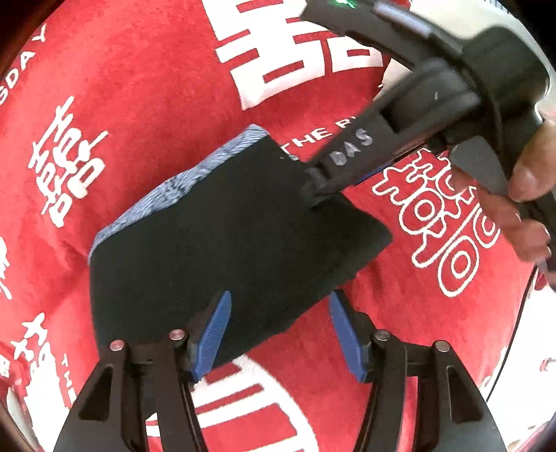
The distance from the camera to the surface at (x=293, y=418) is 5.6 inches.
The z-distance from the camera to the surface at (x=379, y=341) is 2.7 inches.
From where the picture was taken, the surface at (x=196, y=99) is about 9.0 inches away.
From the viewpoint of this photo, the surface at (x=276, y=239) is 6.5 inches away.
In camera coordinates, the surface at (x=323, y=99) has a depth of 12.8 inches.
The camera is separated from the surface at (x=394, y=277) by 7.3 inches.
